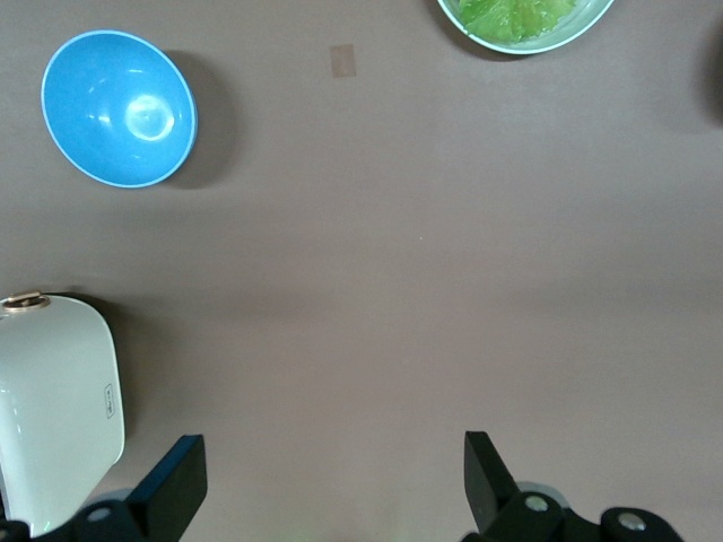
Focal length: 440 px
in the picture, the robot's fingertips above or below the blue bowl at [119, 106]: below
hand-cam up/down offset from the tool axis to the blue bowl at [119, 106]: up: 21 cm
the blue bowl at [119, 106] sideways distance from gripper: left: 24 cm
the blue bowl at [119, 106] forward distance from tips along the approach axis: 29 cm
